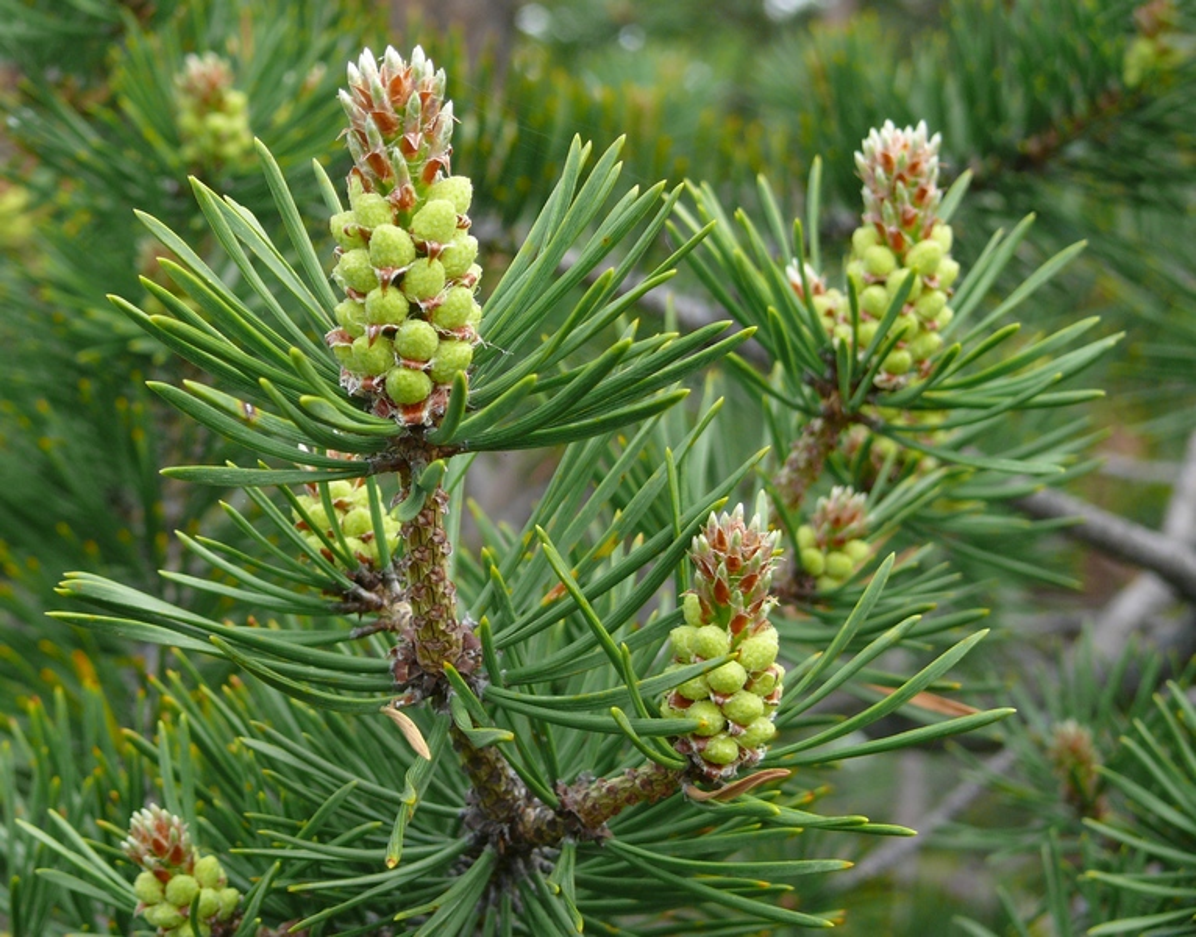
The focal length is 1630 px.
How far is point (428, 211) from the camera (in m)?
0.216
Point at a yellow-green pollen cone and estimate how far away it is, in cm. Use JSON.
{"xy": [403, 244], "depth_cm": 21.5}
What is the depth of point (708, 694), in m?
0.232
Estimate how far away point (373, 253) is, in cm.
21.5
